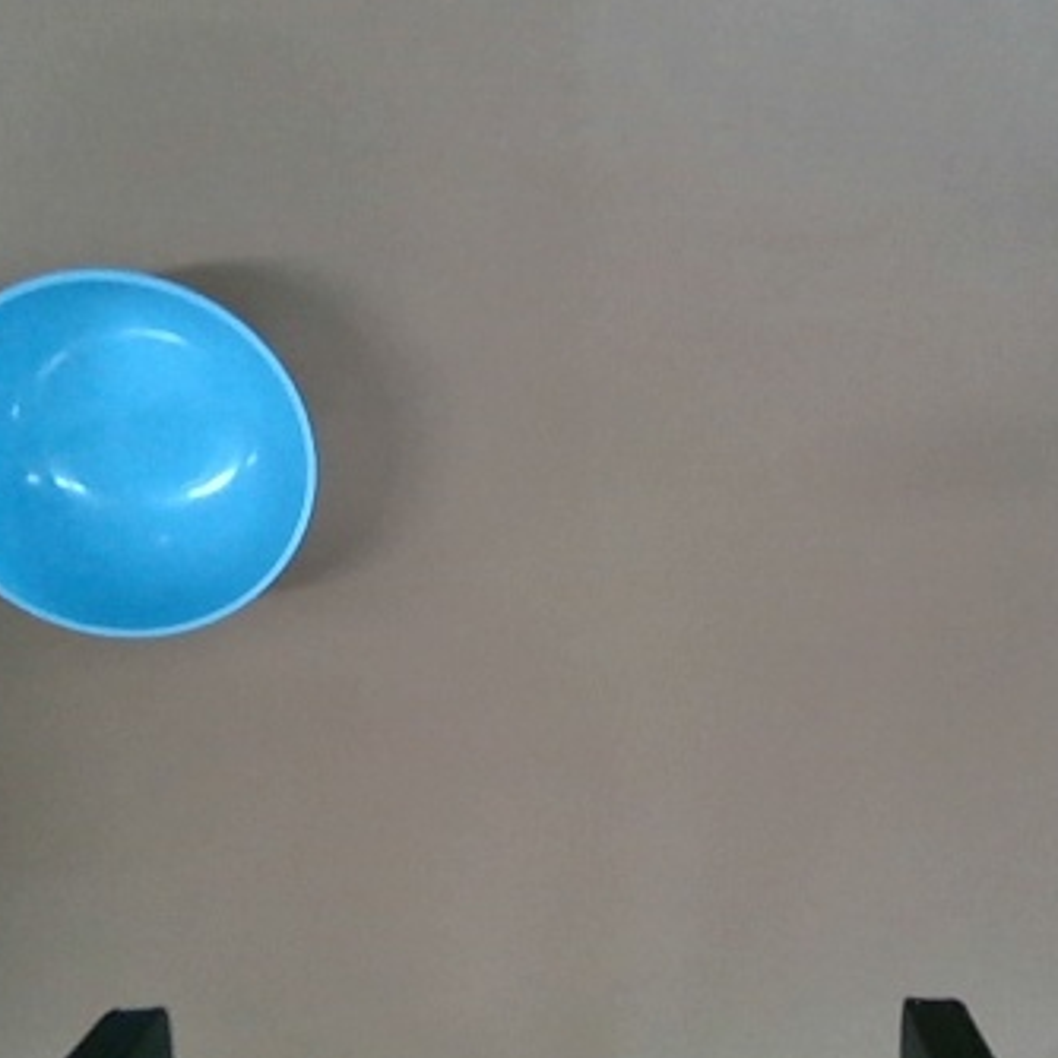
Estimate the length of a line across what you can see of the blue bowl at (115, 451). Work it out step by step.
Real span ~ 13.2 cm
Edge pixels: (114, 270), (114, 635)
Apparent span = 635 - 270 = 365 px
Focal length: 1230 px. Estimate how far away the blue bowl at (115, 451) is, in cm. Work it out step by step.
Depth = focal length * real span / apparent span = 1230 * 13.2 / 365 = 44.5 cm
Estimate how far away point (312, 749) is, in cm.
54.7
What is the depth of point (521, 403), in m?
0.50
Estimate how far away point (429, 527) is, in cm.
51.7
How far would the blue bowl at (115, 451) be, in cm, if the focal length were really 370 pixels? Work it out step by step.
Depth = focal length * real span / apparent span = 370 * 13.2 / 365 = 13.4 cm
